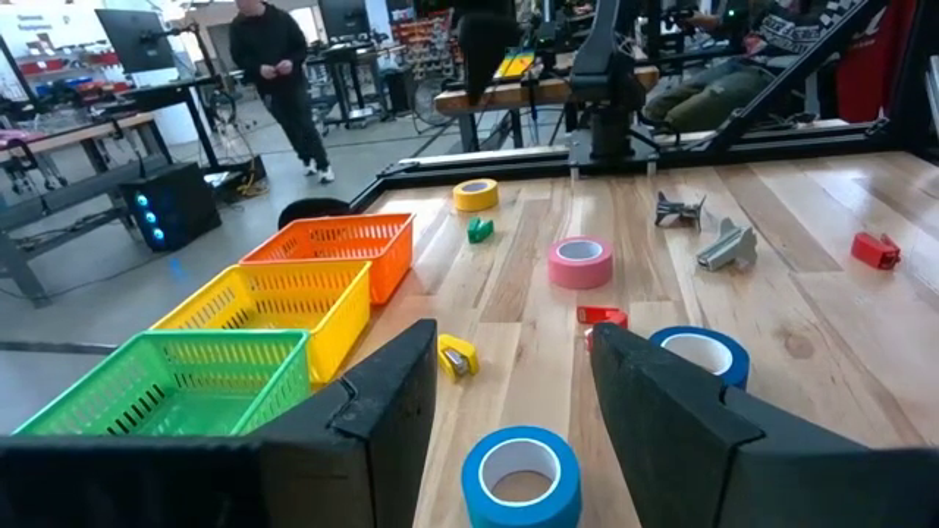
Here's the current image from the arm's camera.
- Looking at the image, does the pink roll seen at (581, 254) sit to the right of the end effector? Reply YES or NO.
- YES
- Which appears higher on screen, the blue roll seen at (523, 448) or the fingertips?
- the fingertips
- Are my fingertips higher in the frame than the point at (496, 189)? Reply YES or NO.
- NO
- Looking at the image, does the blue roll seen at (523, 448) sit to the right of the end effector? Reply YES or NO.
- YES
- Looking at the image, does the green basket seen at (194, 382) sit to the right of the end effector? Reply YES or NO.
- NO
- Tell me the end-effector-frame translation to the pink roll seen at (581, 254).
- 9.5 cm right, 9.0 cm down, 34.5 cm forward
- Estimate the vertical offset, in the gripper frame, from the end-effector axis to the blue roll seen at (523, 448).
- 12.8 cm down
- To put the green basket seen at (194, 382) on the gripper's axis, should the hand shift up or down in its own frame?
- down
